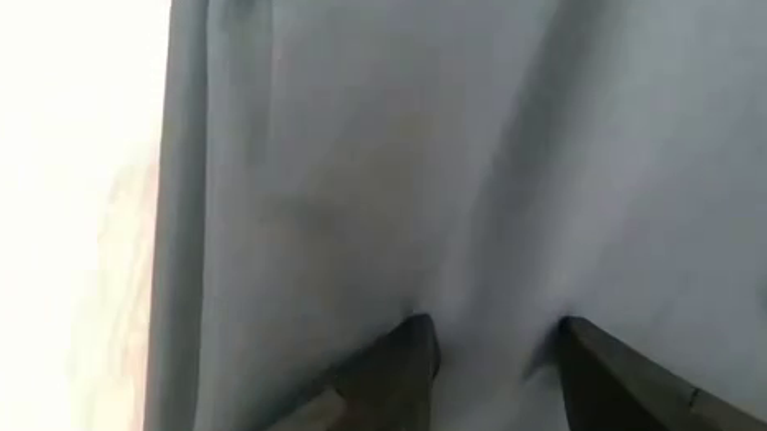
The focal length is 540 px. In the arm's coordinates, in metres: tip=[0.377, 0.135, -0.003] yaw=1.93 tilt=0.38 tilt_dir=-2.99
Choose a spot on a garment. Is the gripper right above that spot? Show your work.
Garment: at (481, 341)
Going straight down, the gripper lands at: (492, 342)
Gap right in the image ≈ -0.002 m
Gap up in the image ≈ 0.000 m
Image right, in the arm's axes = (cos(yaw), sin(yaw)) = (cos(1.93), sin(1.93)) = (-0.352, 0.936)
Image up, in the arm's axes = (-sin(yaw), cos(yaw)) = (-0.936, -0.352)
Move = gap right × image right + gap up × image up = -0.002 × (-0.352, 0.936) + 0.000 × (-0.936, -0.352) = (0.001, -0.002) m
Goal = tip + move = (0.377, 0.135) + (0.001, -0.002) = (0.378, 0.133) m
Distance to move = √(0.001² + (-0.002)²) = 0.002 m
Lined up (within 0.02 m)? 0.002 < 0.02, so yes
